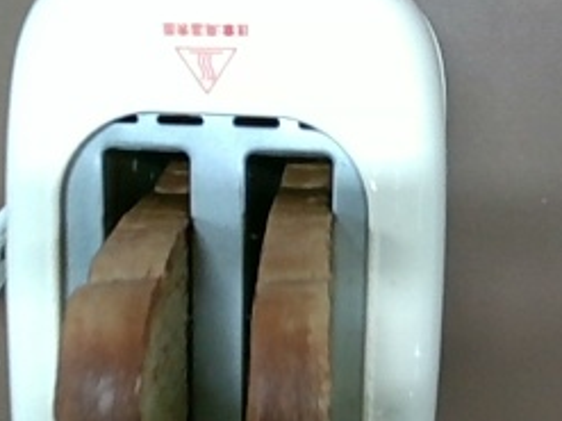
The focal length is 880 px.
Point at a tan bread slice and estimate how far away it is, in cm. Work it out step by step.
Location: (287, 406)
Opposite edges: (246, 400), (328, 400)
Apparent size = 328 − 246 = 82 px
Real size ≈ 1.8 cm
Depth = focal length × real size ÷ apparent size = 880 × 1.8 ÷ 82 = 19.3 cm
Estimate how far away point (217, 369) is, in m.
0.265
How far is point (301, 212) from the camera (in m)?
0.251
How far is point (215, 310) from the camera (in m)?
0.263
